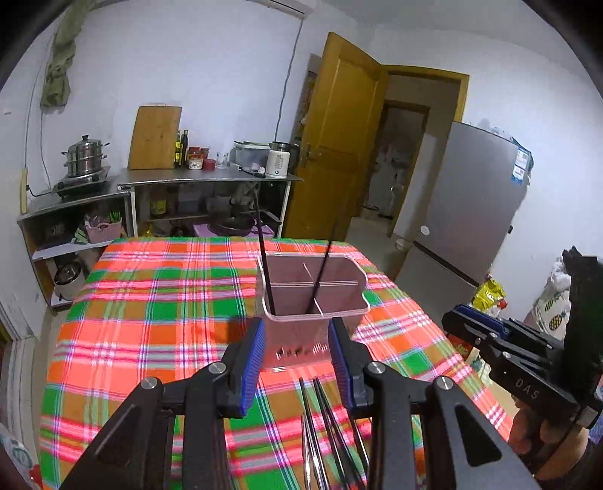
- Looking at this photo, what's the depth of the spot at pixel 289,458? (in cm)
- 20.1 centimetres.
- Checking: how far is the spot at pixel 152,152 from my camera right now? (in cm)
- 116.2 centimetres.
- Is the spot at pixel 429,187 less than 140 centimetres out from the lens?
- No.
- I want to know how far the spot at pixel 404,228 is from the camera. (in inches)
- 117.7 inches.
